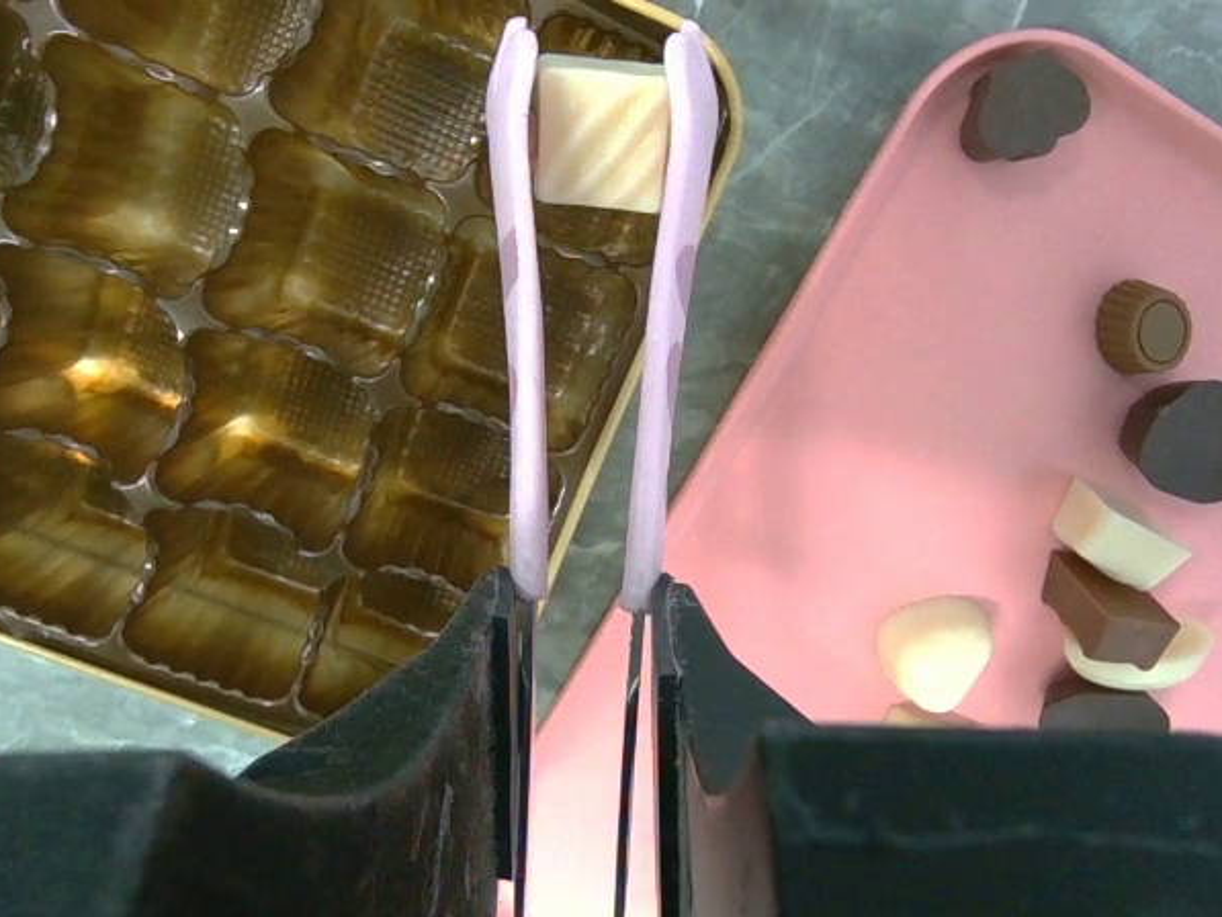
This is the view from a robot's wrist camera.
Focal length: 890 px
1. After spinning the image a half circle, would the pink tray at (922, 414) lie left or right of centre?
Left
2. Which direction of camera yaw, left or right, would take the pink tray at (922, 414) farther from the middle of the image?
Left
